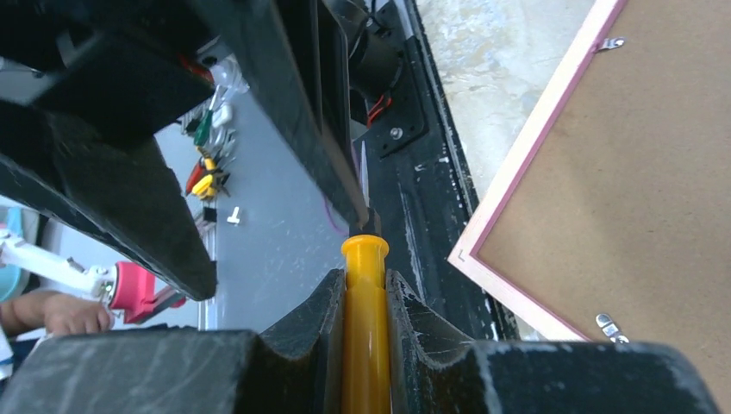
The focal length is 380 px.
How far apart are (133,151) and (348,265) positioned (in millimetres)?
100

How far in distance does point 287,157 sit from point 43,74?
46.8 cm

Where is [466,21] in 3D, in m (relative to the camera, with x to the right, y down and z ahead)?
(0.096, -0.194, 0.379)

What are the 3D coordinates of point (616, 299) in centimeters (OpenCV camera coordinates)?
(15.9, 5.7, 24.1)

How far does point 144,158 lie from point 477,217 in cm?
24.4

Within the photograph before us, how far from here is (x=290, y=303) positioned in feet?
1.686

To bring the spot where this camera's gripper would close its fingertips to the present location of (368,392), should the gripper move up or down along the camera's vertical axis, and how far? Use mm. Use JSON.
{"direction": "down", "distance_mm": 23}

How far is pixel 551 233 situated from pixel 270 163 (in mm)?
472

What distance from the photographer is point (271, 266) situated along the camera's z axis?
56.4 centimetres

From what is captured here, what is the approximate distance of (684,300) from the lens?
21.6 centimetres

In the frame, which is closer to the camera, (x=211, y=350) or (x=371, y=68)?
(x=211, y=350)

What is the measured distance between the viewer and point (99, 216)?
0.410ft

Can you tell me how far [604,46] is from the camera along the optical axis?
27.1 cm

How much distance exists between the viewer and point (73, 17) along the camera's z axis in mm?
107

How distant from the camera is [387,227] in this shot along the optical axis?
406 mm

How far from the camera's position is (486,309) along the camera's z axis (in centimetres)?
31.3

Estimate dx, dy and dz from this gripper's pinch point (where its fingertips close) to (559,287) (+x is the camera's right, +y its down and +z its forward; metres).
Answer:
(0.137, 0.028, 0.121)

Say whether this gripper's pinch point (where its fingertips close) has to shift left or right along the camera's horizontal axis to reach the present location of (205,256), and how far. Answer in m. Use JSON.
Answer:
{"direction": "left", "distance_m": 0.070}

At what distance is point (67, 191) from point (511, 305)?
27.1cm

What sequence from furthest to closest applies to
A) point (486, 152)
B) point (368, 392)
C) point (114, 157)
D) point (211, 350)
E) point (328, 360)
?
point (486, 152)
point (114, 157)
point (368, 392)
point (328, 360)
point (211, 350)

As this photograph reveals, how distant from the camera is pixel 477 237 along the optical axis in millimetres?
308

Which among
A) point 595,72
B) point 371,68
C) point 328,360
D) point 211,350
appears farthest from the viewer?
point 371,68

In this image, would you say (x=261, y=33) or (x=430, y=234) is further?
(x=430, y=234)

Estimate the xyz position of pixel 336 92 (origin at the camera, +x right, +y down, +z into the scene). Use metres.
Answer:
(-0.014, -0.046, 0.144)

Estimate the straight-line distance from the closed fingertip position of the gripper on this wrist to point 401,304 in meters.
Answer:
0.048

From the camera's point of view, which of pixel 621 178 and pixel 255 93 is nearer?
pixel 255 93

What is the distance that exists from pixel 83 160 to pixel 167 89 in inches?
1.59
